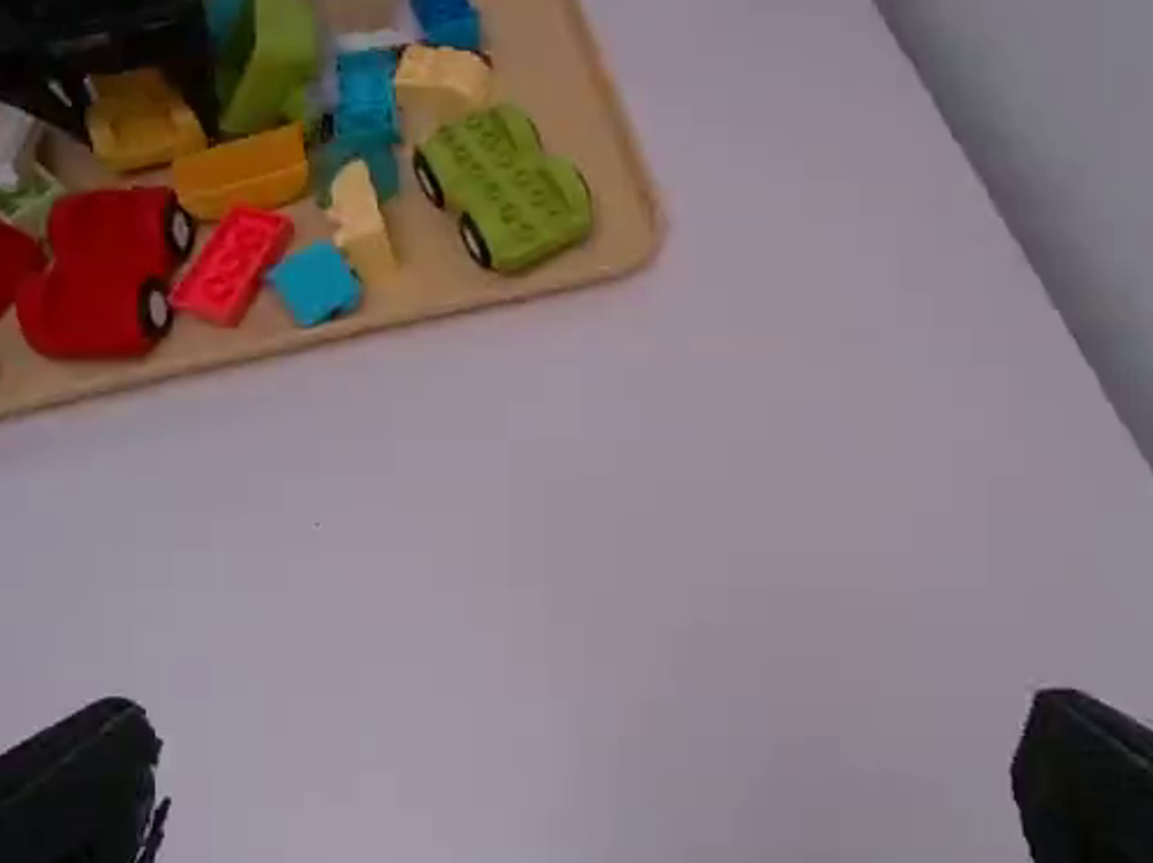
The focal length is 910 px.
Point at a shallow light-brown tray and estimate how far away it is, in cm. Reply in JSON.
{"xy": [547, 61], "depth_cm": 51.5}
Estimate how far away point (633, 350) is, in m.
0.419
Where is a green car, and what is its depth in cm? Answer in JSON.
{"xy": [522, 200], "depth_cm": 43.6}
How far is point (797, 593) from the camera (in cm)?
35.8
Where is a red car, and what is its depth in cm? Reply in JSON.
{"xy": [100, 304], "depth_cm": 40.8}
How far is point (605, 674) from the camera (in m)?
0.345
